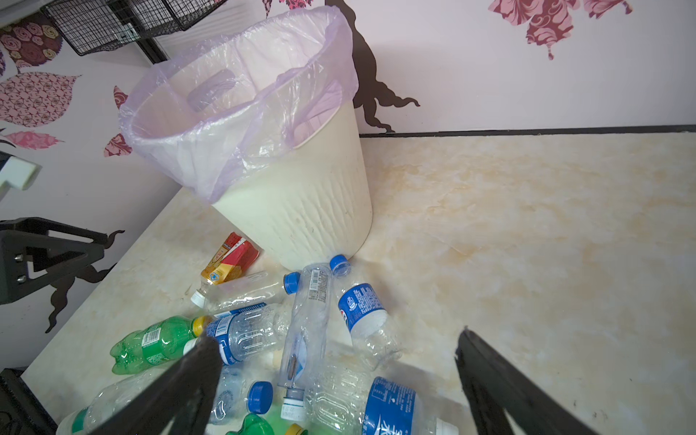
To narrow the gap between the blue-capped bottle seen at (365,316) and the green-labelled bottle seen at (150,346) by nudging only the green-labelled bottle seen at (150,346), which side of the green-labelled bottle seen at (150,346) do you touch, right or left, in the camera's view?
Left.
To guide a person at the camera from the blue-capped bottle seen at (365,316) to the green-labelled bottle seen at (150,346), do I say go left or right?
Left.
